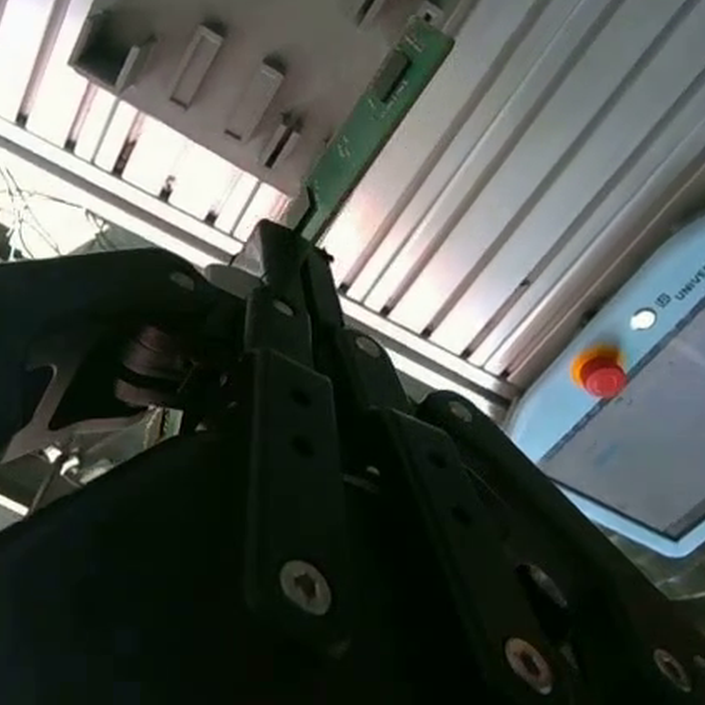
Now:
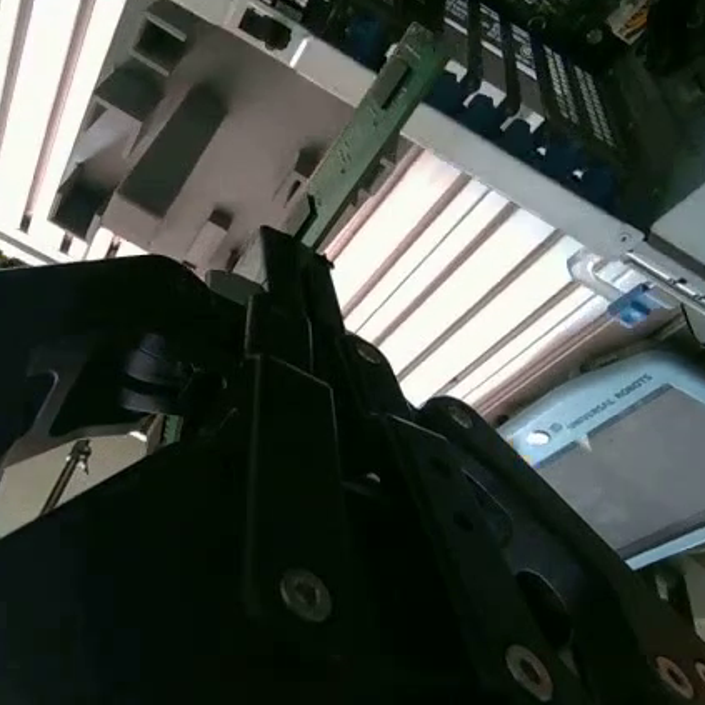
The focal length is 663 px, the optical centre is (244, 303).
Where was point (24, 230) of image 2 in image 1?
[21, 126]
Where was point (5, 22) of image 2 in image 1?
out of view
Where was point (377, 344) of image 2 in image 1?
[443, 238]
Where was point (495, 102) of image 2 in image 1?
out of view
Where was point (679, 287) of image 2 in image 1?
out of view
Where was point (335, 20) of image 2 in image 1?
out of view
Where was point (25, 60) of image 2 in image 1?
out of view
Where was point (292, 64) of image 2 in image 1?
out of view
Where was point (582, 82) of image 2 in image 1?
out of view
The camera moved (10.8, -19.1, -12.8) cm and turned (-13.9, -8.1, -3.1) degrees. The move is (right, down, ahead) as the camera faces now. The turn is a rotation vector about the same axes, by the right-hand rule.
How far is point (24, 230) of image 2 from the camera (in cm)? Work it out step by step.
In image 1: (21, 126)
Lens distortion: small
Without the rotation = (21, 126) rotated by (13.9, 8.1, 3.1) degrees = (119, -62)
Parallax in y = -62 - 230 = -292 px
Pixels from centre = -62 - 303 = -365 px
Depth = (focal length * move down - pixels from centre * move ahead) / parallax = (663 * (-19.1) - (-365) * (-12.8)) / (-292) = (-12663.3 - 4672) / (-292) = -17335.3 / (-292) = 59.4 cm
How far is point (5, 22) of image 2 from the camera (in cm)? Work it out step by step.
In image 1: out of view, so can't triangulate
Depth by eye ≈ 45.6 cm
